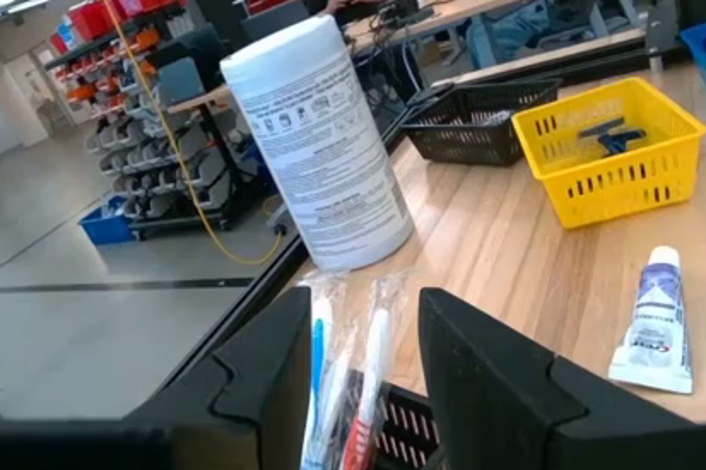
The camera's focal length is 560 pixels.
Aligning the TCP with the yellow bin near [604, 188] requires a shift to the right.
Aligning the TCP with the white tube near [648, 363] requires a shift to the right.
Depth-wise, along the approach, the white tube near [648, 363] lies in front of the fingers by fifteen centimetres.
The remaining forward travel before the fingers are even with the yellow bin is twenty-nine centimetres.
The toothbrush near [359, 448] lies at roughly twenty-six centimetres from the camera.
